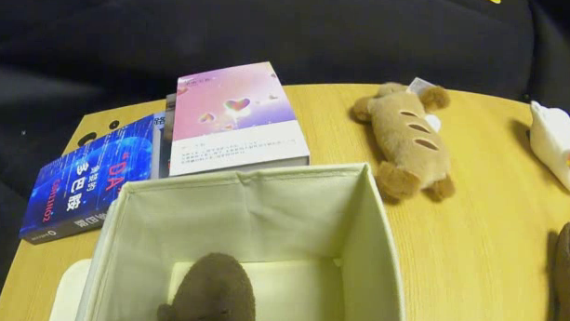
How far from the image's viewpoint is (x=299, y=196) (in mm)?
251

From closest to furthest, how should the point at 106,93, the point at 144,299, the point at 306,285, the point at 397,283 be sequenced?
the point at 397,283 < the point at 144,299 < the point at 306,285 < the point at 106,93

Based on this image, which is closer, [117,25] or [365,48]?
[117,25]

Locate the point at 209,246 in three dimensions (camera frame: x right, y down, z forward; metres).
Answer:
(-0.075, 0.100, 0.293)

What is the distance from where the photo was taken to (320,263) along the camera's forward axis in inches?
12.95

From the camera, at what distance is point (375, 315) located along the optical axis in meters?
0.19

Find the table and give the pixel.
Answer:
[473,268]

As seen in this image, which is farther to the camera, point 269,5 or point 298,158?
point 269,5

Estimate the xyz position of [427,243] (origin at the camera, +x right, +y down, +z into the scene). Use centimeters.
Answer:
(19.2, 10.6, 35.4)

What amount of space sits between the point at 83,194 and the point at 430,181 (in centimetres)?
49.8

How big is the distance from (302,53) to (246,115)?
31.5cm

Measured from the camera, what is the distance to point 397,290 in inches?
6.20

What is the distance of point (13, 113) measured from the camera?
55.9 cm

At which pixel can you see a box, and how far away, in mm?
[372, 262], 212 mm

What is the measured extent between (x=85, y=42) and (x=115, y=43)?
69mm

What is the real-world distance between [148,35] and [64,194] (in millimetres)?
400

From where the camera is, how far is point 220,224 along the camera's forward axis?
26.9 cm

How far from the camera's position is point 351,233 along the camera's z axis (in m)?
0.28

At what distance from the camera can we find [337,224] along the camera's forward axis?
282 mm
